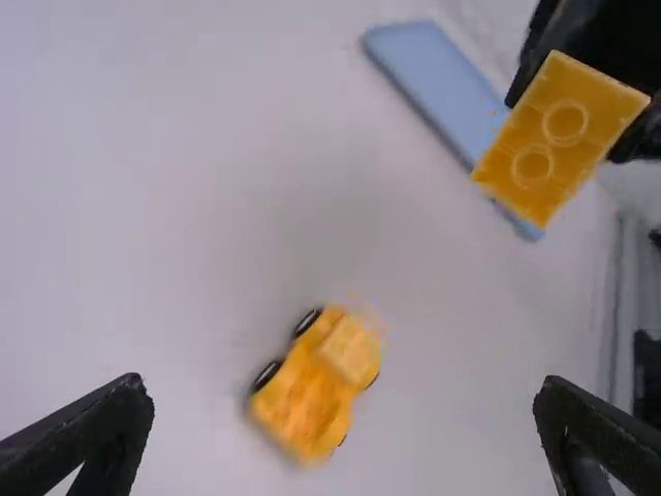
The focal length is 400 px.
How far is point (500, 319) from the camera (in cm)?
42.9
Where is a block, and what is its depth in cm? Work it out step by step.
Position in the image: (557, 128)
Opposite edges: (513, 109), (596, 165)
Size in pixels = √((596 - 513)² + (165 - 109)²) = 100 px
Physical size ≈ 3.0 cm
Depth = focal length · physical size / size in pixels = 400 · 3.0 / 100 = 12.0 cm
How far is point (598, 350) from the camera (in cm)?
51.7
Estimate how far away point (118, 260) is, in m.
0.239
